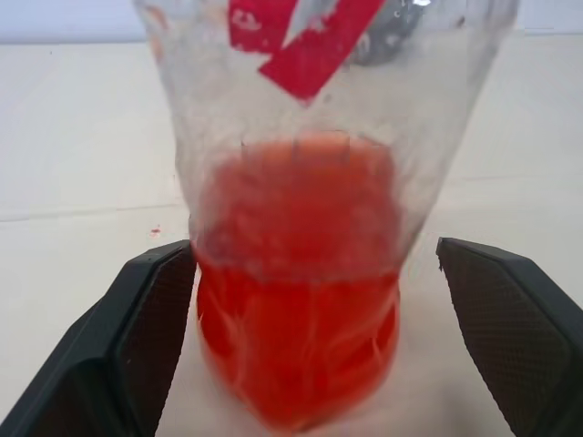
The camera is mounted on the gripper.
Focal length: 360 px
Going by depth from the camera, is point (133, 220) the nearer one relative to point (230, 375)? Return a boolean.
False
Depth estimate for point (148, 288), please. Answer in cm. Just the number.
6.8
How far does point (158, 411) lie from the point of view of this shot, in cm? Just the number.
7.1
I'm wondering how far point (163, 392) is from point (133, 220). Answer in cm. Just the number.
11.7
Checking: how far is point (148, 288) from point (537, 303), in cm? Just the number.
7.2
What is the Euclidean distance between point (158, 280) and point (158, 411), in cm? Just the number.
2.6
Give me the depth of point (163, 392). Answer in cm. Just the number.
7.4
Give me the range from the camera to point (158, 280). Answer in cm. Just the number.
7.2
